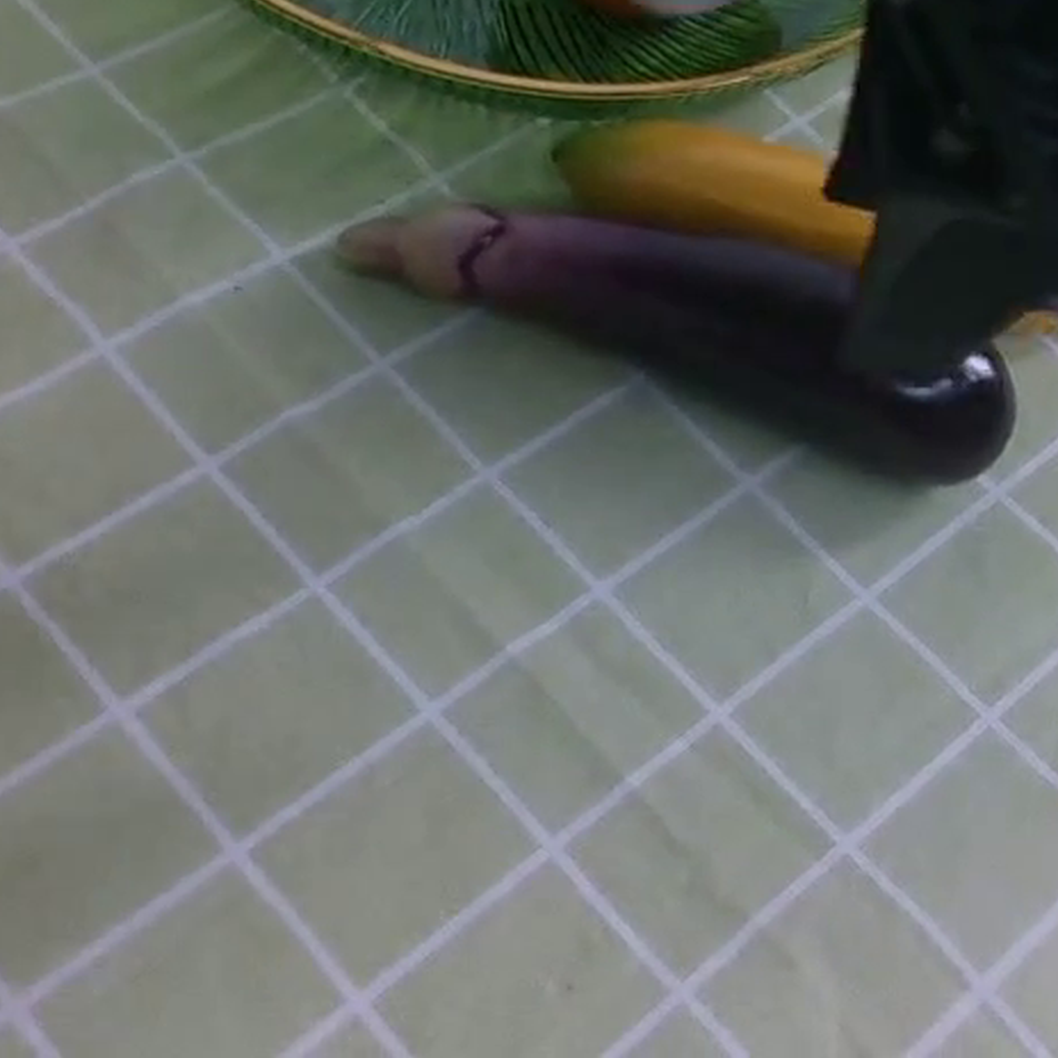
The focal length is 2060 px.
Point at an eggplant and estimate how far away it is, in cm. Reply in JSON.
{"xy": [723, 313], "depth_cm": 48.3}
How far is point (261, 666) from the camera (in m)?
0.45
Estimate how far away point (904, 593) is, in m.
0.50
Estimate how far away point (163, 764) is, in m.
0.43
